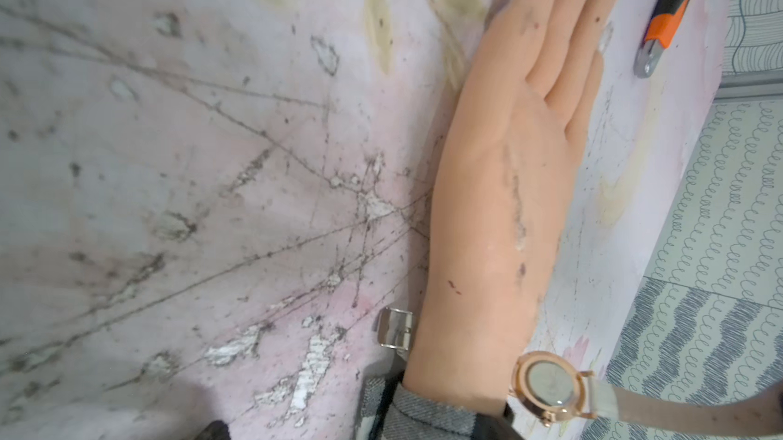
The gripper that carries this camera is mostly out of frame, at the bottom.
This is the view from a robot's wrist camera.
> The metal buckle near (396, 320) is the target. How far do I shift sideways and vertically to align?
right 18 mm, up 1 mm
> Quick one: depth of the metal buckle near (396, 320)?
144 mm
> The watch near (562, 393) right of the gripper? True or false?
true
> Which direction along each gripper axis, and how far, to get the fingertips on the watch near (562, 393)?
right 100 mm, down 33 mm, forward 45 mm
